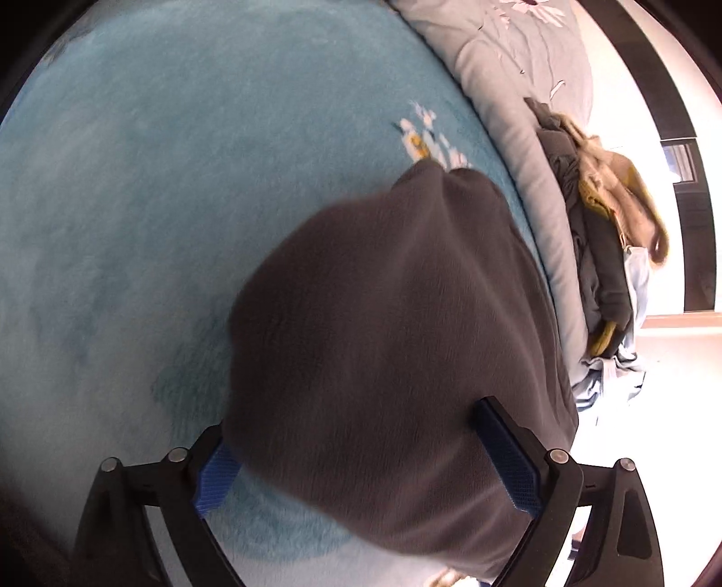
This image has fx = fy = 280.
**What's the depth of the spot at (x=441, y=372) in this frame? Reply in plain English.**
Roughly 0.114 m.

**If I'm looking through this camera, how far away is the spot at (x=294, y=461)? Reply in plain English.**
The camera is 0.082 m from the spot at (x=294, y=461).

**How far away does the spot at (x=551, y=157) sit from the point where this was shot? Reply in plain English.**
0.291 m from the camera.

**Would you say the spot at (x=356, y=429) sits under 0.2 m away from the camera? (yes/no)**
yes

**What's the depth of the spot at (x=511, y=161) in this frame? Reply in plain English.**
Close to 0.259 m.

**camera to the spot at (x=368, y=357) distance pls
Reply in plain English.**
Depth: 0.103 m.

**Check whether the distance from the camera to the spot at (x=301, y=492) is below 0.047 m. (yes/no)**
no

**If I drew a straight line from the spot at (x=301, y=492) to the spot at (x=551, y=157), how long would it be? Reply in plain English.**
Straight line: 0.469 m.

